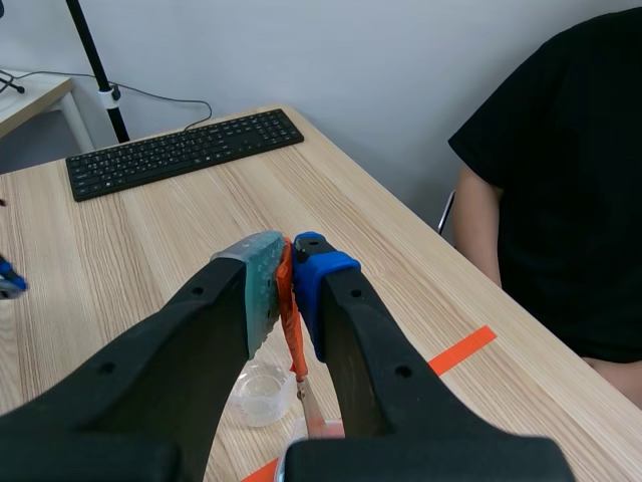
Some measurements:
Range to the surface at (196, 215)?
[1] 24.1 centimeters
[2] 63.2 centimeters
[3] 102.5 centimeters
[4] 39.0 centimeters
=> [2]
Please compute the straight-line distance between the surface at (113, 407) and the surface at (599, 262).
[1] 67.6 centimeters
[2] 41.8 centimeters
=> [1]
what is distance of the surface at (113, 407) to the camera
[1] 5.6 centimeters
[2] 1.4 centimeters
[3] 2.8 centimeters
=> [1]
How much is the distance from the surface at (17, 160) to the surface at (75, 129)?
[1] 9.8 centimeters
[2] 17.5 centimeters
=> [2]
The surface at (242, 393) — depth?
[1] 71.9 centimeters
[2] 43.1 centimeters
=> [2]
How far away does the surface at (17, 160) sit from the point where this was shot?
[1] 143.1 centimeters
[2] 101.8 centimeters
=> [2]
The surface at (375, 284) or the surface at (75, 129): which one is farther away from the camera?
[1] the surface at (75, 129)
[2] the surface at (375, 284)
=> [1]
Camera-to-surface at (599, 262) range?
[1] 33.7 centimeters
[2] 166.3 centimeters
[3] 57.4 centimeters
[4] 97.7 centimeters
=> [3]
